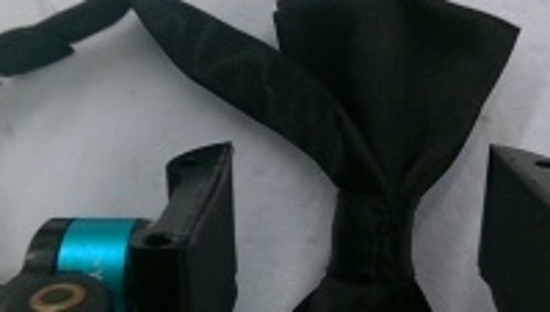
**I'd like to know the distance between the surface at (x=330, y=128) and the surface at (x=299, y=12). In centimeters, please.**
They're about 2.1 centimeters apart.

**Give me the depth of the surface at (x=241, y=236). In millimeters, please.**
Around 128 millimeters.

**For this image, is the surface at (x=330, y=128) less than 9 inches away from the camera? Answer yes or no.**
yes

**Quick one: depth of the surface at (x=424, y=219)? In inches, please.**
Somewhere near 4.8 inches.

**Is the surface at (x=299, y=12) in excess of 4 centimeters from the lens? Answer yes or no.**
yes

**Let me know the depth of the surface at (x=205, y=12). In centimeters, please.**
The depth is 13.1 centimeters.

